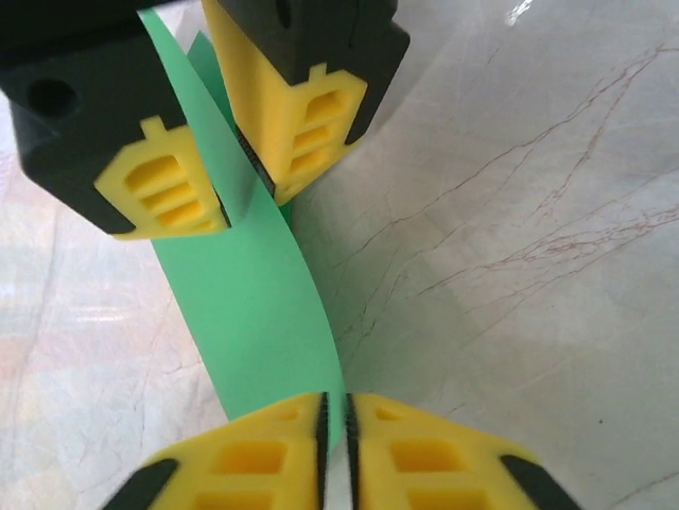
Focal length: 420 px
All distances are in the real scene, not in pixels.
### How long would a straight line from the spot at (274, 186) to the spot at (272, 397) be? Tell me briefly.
My estimate is 0.071 m.

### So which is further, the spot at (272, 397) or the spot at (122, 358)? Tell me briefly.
The spot at (122, 358) is more distant.

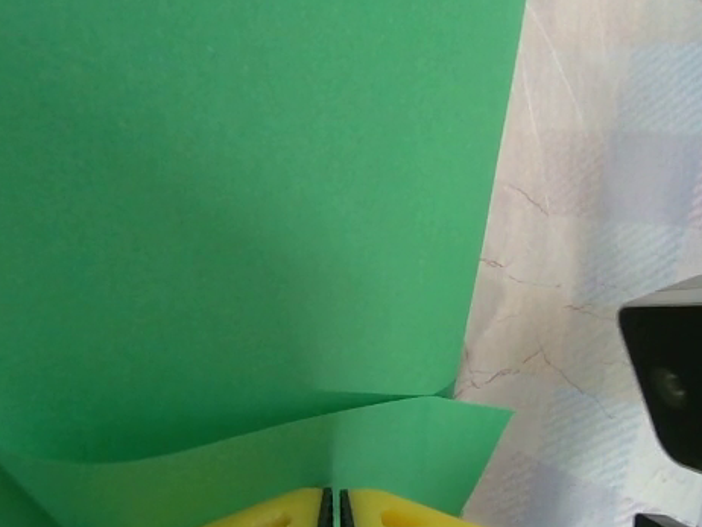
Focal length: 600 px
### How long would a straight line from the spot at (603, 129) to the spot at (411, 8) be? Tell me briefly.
My estimate is 0.093 m.

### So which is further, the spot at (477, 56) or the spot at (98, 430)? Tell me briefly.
The spot at (477, 56) is more distant.

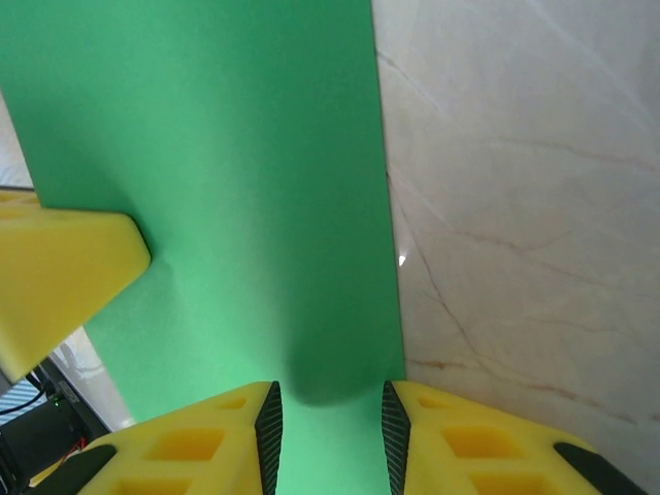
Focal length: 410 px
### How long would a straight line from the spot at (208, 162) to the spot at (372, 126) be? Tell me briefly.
My estimate is 0.039 m.

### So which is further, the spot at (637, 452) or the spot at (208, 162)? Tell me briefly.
The spot at (208, 162) is more distant.

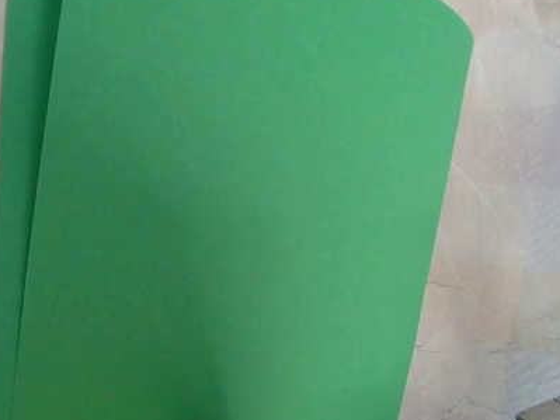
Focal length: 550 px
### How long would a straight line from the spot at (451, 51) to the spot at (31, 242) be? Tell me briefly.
My estimate is 0.108 m.

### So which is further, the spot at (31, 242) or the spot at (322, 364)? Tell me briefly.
The spot at (322, 364) is more distant.

